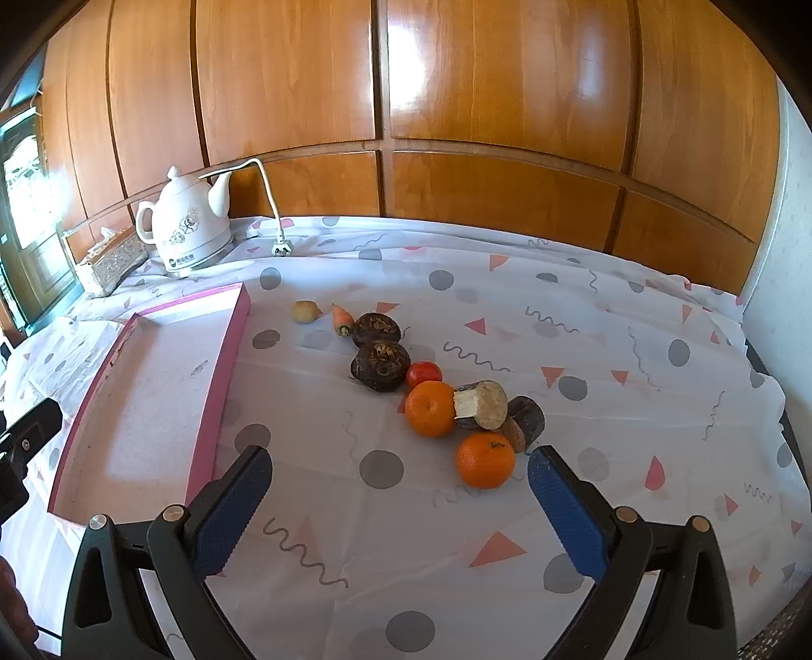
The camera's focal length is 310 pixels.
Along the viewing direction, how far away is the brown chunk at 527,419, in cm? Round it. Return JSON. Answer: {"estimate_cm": 20}
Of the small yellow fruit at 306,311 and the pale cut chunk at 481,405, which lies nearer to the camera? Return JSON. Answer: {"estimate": "pale cut chunk"}
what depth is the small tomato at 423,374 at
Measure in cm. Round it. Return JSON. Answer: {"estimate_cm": 25}
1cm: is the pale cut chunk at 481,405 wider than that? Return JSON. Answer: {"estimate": true}
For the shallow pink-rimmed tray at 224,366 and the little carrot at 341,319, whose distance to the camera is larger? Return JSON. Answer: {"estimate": "little carrot"}
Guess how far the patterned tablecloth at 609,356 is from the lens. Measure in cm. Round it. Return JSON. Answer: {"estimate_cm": 29}
